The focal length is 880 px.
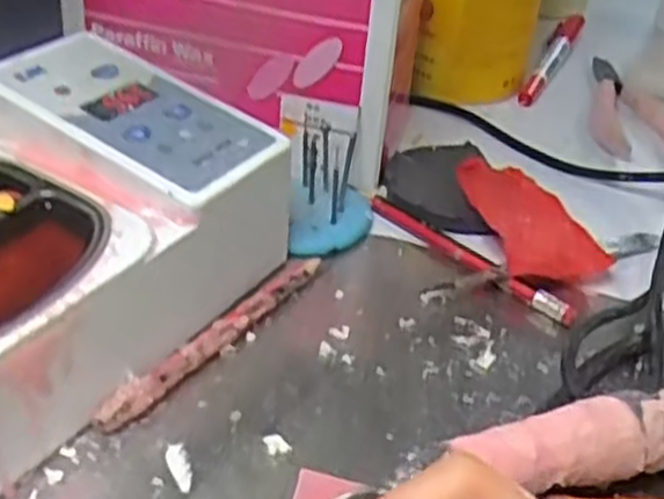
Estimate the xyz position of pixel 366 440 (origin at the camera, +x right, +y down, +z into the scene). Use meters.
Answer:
(0.012, 0.064, 0.297)

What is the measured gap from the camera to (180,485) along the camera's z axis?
27.5 cm

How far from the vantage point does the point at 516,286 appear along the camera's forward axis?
1.188 feet

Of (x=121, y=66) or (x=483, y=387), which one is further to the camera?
(x=121, y=66)

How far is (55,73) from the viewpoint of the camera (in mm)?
344

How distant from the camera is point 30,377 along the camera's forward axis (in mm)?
258

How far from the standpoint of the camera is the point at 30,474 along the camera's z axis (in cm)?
27.5

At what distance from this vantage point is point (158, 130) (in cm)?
32.8

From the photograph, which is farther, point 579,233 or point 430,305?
point 579,233

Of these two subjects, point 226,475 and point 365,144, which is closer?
point 226,475

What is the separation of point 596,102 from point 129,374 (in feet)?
1.122

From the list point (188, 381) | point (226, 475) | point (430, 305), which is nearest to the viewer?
point (226, 475)

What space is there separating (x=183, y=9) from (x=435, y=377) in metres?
0.192

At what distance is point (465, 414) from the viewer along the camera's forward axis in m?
0.310

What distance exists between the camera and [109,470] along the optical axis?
27.9 cm

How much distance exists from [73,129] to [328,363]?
124mm

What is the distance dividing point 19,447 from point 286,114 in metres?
0.195

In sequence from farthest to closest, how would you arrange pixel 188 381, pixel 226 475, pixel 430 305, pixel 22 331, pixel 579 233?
pixel 579 233 → pixel 430 305 → pixel 188 381 → pixel 226 475 → pixel 22 331

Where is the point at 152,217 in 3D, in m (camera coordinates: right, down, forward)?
(-0.062, -0.011, 0.307)

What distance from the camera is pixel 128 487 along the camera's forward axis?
10.81 inches

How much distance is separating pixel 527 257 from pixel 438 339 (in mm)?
58

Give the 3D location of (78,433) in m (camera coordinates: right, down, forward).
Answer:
(-0.081, 0.059, 0.287)
